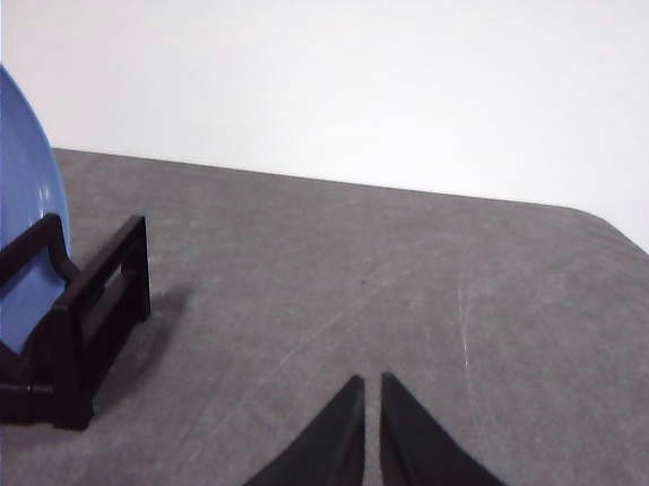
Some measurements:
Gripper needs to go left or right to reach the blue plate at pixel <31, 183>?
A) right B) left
B

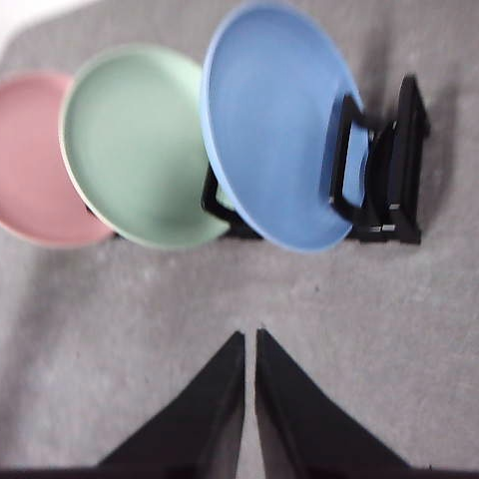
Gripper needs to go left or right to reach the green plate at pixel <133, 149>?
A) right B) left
B

